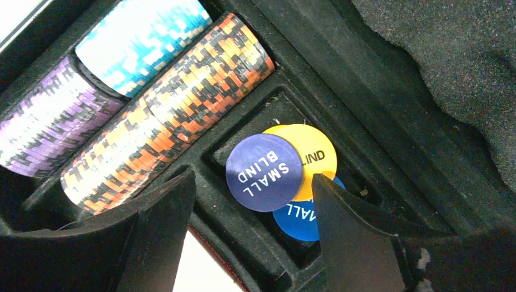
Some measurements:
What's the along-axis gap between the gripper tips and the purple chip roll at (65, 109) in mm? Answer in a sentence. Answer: Only counting the approach direction, the purple chip roll at (65, 109) is forward of the fingertip plane by 24 millimetres.
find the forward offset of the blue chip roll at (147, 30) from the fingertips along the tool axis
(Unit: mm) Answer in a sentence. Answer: Ignoring sideways offset, the blue chip roll at (147, 30) is ahead of the fingertips along the gripper's axis by 53 millimetres.
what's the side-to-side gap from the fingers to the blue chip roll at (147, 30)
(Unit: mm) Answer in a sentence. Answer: Laterally, the blue chip roll at (147, 30) lies away from the gripper tips by 55 millimetres left.
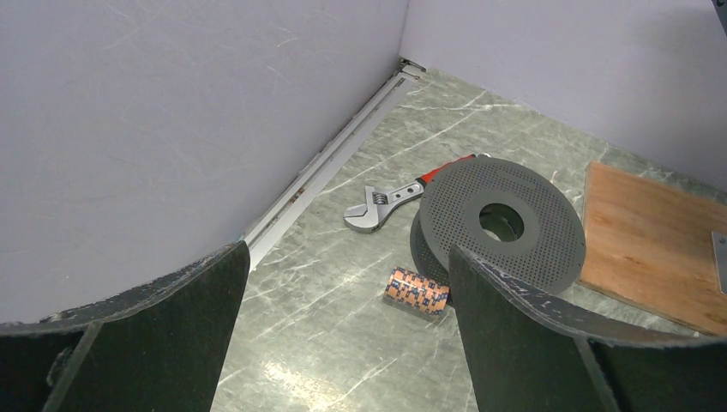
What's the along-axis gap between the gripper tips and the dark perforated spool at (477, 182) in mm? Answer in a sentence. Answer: Only counting the approach direction, the dark perforated spool at (477, 182) is forward of the fingertip plane by 244 millimetres.
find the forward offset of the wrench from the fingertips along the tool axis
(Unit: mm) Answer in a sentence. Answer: Ignoring sideways offset, the wrench is ahead of the fingertips along the gripper's axis by 222 millimetres.
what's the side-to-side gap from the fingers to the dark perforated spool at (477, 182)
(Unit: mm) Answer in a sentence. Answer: Laterally, the dark perforated spool at (477, 182) lies away from the gripper tips by 151 millimetres right.
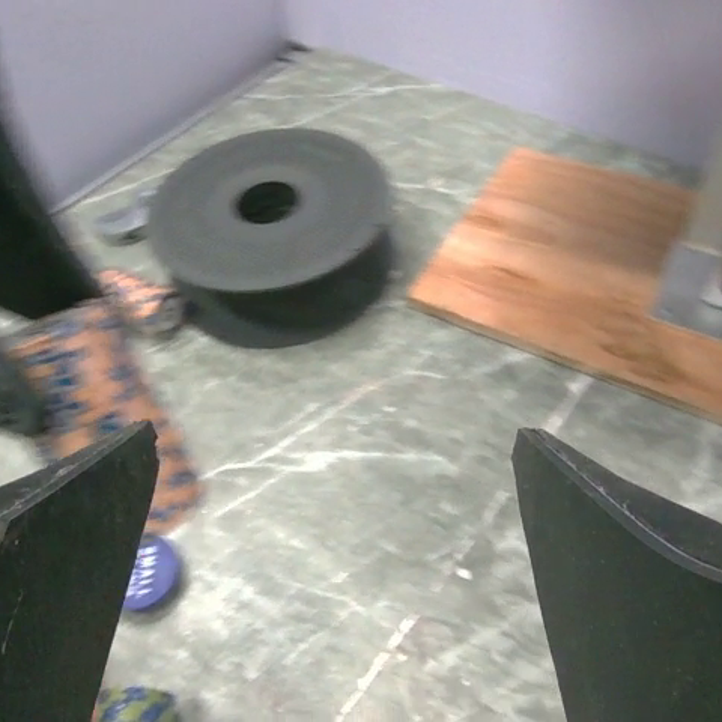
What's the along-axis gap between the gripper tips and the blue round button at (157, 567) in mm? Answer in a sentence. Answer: Only counting the approach direction, the blue round button at (157, 567) is forward of the fingertip plane by 76 millimetres.
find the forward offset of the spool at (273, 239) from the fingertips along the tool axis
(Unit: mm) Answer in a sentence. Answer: Ignoring sideways offset, the spool at (273, 239) is ahead of the fingertips along the gripper's axis by 305 millimetres.
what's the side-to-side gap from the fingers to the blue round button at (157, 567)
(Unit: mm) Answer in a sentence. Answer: Laterally, the blue round button at (157, 567) lies away from the gripper tips by 117 millimetres left.
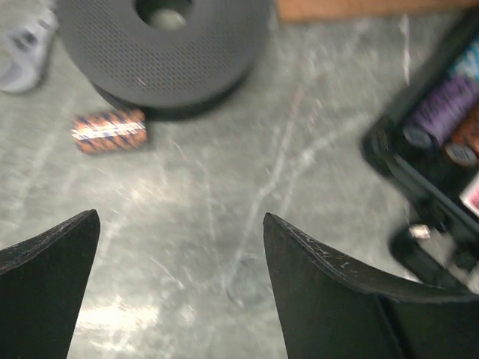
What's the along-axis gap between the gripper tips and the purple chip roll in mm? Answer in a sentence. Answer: Only counting the approach direction, the purple chip roll is forward of the fingertip plane by 168 millimetres.
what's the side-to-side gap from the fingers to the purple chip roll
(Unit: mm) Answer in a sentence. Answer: Laterally, the purple chip roll lies away from the gripper tips by 244 millimetres right.
